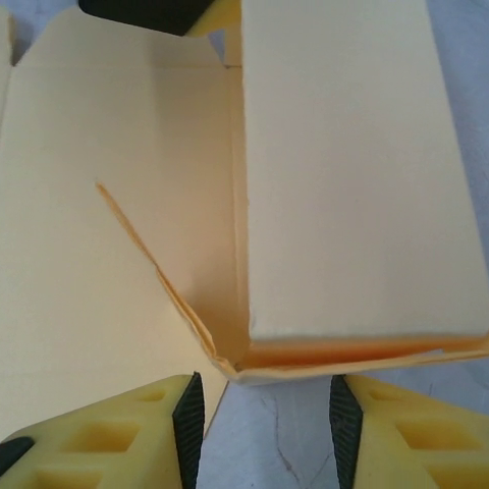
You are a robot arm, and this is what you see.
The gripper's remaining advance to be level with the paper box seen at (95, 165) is 4.3 inches.
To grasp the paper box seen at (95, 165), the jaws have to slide left.
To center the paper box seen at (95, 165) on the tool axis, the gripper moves 3.0 inches left and 1.0 inches up.
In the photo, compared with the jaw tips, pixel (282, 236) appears higher.
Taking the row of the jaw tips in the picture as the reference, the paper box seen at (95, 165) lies above it.
